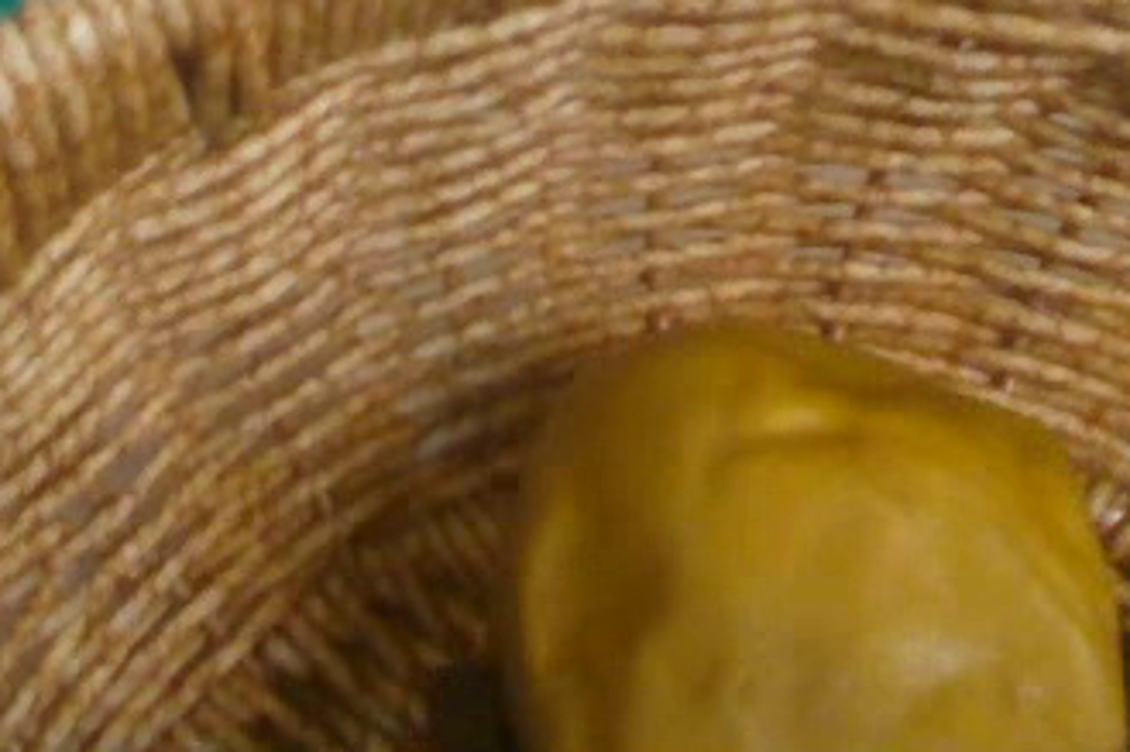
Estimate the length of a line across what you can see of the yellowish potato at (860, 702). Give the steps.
Real span ≈ 4.7 cm
Edge pixels: (510, 702), (1124, 702)
Span in the image = 1124 − 510 = 614 px
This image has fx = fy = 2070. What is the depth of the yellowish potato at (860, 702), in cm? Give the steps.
Distance from the camera = focal length × real span ÷ span in the image = 2070 × 4.7 ÷ 614 = 15.8 cm
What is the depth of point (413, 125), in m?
0.202
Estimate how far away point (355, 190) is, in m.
0.204
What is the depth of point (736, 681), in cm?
15.5
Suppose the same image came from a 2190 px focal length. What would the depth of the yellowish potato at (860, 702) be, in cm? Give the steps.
Distance from the camera = focal length × real span ÷ span in the image = 2190 × 4.7 ÷ 614 = 16.8 cm
